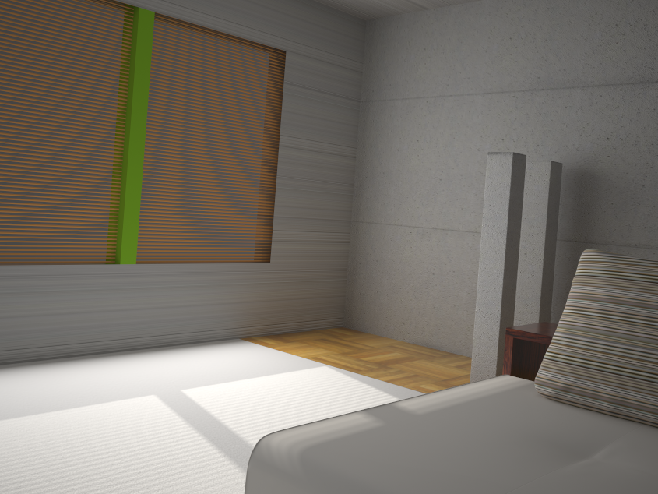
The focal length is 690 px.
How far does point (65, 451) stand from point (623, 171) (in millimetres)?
4267

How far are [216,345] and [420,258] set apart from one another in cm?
206

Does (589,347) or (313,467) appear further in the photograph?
(589,347)

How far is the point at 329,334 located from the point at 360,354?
815mm

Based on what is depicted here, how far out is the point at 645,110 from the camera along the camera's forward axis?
16.8 ft

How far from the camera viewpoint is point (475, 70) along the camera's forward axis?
19.9ft

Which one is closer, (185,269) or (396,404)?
(396,404)

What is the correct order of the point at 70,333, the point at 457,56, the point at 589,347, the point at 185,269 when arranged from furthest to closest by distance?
the point at 457,56 → the point at 185,269 → the point at 70,333 → the point at 589,347

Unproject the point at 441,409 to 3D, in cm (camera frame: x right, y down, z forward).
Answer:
(40, 58, 251)

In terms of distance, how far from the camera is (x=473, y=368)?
5.01 metres

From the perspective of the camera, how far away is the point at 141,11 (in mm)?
5047

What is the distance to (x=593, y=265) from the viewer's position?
2.94m

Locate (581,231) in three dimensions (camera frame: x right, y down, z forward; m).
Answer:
(1.97, -0.12, 5.45)

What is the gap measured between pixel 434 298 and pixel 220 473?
11.8 feet

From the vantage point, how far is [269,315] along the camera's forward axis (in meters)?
6.32

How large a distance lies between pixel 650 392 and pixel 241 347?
3754mm

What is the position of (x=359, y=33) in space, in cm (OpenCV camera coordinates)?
(31, -216, 686)

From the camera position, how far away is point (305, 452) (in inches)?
77.9

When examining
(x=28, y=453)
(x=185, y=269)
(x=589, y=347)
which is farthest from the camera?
(x=185, y=269)

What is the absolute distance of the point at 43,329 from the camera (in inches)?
187

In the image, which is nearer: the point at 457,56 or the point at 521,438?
the point at 521,438

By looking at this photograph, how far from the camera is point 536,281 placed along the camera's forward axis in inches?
209

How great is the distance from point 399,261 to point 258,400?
273cm
